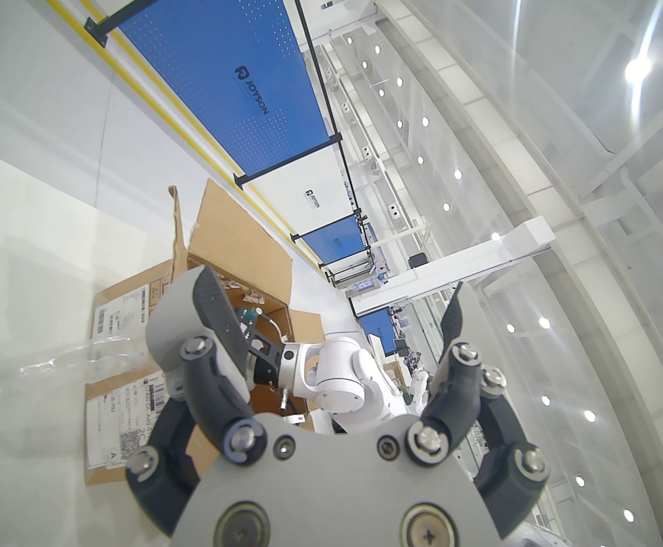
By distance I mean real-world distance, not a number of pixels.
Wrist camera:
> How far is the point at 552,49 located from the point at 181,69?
221.3 inches
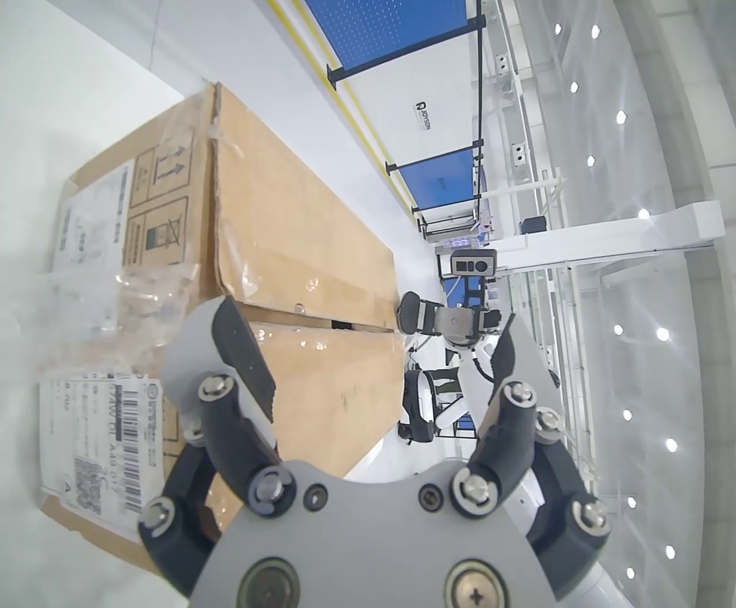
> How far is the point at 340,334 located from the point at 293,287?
3.0 inches
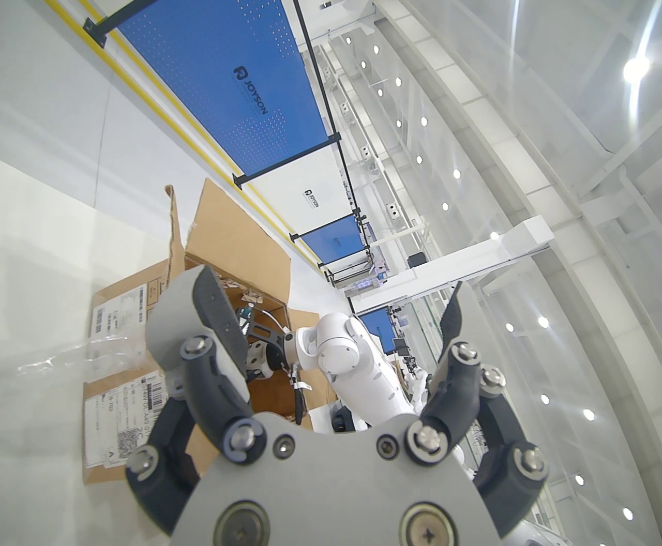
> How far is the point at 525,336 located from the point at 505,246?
91.5 inches
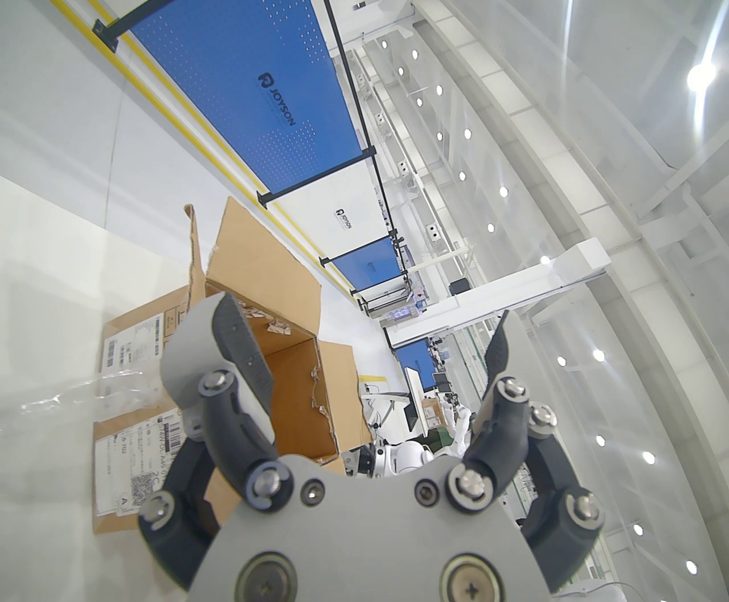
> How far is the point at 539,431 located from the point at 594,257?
223.6 inches
